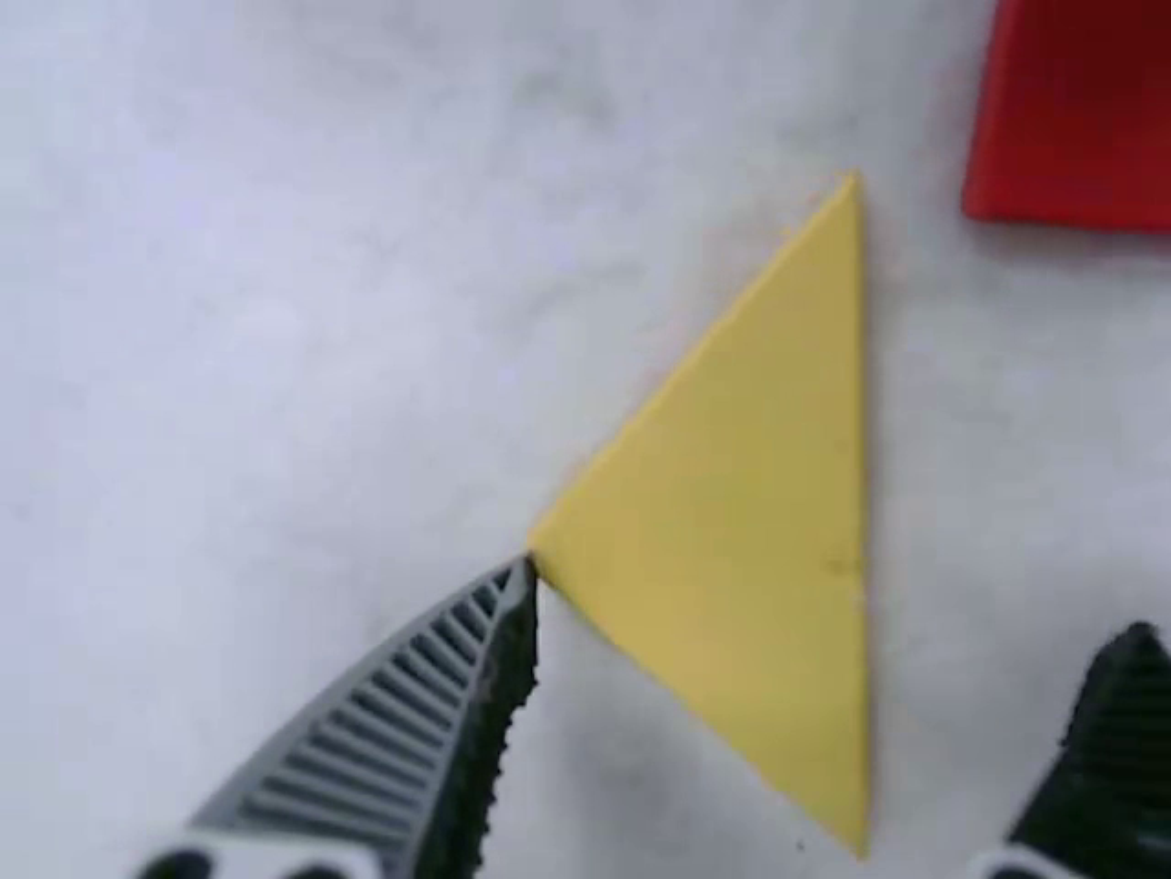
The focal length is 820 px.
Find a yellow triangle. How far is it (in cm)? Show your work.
Position in the image: (705, 541)
Edges: (543, 519), (862, 515)
Apparent span = √((862 − 543)² + (519 − 515)²) = 319 px
Actual span ≈ 4.5 cm
Distance from the camera = focal length × actual span ÷ apparent span = 820 × 4.5 ÷ 319 = 11.6 cm
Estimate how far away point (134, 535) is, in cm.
14.2
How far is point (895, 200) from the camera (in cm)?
10.2
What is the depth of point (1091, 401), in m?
0.104
